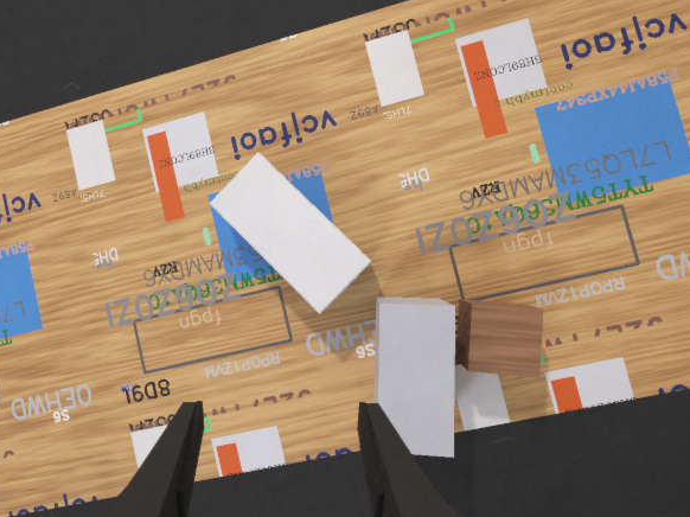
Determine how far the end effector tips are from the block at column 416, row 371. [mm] 94 mm.
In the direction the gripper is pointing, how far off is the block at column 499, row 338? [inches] 3.2 in.
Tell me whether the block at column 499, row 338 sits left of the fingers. No.
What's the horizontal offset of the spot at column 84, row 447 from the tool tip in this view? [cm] Left by 10.7 cm.
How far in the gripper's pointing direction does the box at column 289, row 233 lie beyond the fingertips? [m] 0.111 m.
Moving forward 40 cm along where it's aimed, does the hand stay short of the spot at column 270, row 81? No.
